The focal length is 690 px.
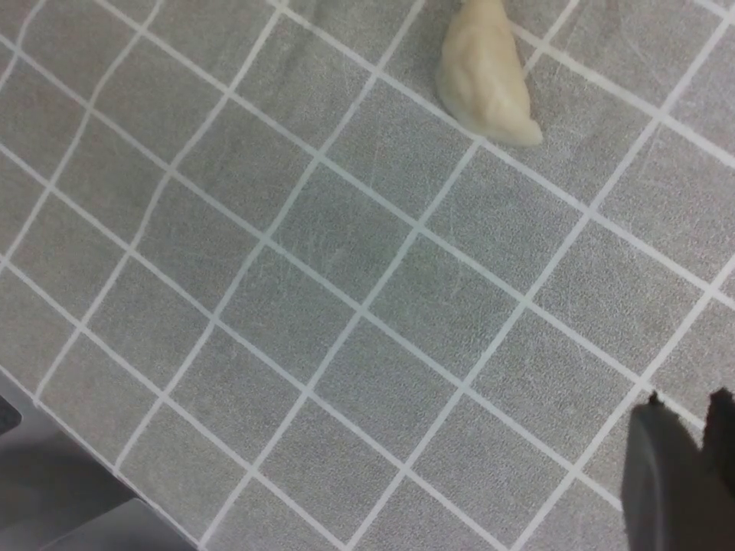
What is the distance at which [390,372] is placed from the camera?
0.853ft

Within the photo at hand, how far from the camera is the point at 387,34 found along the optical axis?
0.881ft

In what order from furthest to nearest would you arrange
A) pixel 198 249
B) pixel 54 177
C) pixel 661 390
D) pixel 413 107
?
pixel 54 177 > pixel 198 249 > pixel 413 107 > pixel 661 390

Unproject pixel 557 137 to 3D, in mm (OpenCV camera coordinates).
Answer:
(69, -50, 249)

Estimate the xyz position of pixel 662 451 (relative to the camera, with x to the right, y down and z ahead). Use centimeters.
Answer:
(4.0, 2.4, 9.2)

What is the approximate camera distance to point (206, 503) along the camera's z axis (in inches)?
11.01

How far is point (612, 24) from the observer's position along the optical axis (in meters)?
0.245

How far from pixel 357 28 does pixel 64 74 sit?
5.16 inches

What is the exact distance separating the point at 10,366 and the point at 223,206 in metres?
0.121

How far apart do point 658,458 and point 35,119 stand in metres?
0.302

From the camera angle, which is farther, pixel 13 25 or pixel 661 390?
pixel 13 25

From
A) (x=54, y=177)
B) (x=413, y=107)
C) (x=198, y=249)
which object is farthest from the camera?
(x=54, y=177)

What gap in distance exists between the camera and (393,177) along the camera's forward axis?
265mm

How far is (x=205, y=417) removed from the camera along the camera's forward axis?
0.283 meters

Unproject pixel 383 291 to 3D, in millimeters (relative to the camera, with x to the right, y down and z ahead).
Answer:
(6, 6, 264)

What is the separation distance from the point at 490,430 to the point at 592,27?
14.9 centimetres

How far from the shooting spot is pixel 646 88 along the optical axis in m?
0.240

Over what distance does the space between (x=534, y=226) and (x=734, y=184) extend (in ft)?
0.224

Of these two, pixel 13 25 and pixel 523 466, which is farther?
pixel 13 25

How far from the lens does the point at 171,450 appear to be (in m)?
0.285

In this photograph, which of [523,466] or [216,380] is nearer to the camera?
[523,466]

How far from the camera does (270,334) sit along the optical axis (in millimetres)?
276

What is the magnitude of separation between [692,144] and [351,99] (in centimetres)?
12.6
